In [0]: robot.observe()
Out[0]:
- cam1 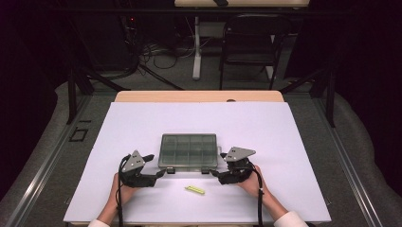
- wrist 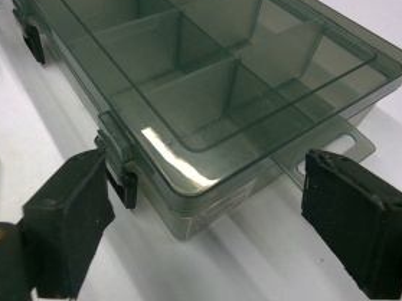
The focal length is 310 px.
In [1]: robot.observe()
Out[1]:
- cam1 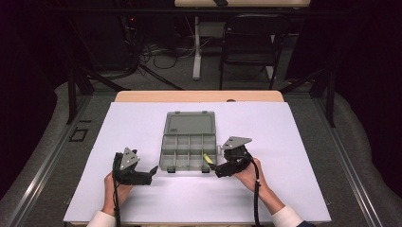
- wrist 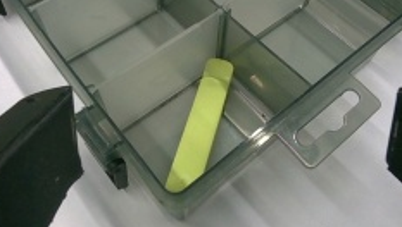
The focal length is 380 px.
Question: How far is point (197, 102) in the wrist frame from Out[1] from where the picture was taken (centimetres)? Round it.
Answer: 16 centimeters

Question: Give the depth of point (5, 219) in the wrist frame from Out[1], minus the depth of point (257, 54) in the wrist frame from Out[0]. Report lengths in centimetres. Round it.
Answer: -9 centimeters

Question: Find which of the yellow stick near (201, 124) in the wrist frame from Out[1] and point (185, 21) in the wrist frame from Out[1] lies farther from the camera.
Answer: point (185, 21) in the wrist frame from Out[1]

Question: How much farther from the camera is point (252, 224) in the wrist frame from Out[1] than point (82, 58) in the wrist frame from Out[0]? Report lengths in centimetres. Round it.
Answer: 2 centimeters

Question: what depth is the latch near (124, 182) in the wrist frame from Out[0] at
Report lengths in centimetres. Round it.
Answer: 12 centimeters

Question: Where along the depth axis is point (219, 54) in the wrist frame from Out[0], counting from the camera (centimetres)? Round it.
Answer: 16 centimeters

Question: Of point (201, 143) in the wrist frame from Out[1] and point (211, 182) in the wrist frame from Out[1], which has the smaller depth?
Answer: point (211, 182) in the wrist frame from Out[1]

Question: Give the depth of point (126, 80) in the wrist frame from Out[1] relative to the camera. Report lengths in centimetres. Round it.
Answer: 14 centimeters

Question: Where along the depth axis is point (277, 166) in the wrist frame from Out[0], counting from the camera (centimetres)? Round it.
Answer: 13 centimeters

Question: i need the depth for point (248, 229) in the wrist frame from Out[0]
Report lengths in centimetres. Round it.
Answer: 14 centimeters

